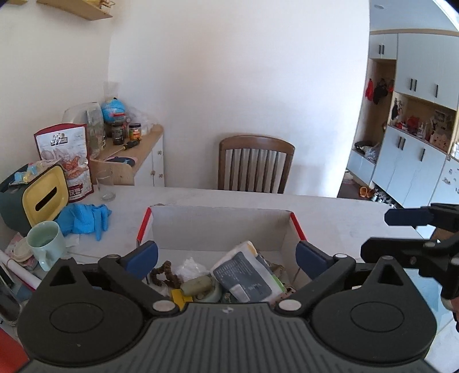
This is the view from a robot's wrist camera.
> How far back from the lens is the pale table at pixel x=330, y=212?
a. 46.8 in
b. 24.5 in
b. 24.5 in
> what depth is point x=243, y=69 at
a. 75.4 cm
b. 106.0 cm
b. 106.0 cm
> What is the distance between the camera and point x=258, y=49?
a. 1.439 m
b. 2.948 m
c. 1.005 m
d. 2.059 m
c. 1.005 m
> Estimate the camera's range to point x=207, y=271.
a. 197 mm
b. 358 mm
b. 358 mm
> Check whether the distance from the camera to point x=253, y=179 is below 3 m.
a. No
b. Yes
b. Yes
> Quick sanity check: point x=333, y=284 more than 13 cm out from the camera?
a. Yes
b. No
b. No
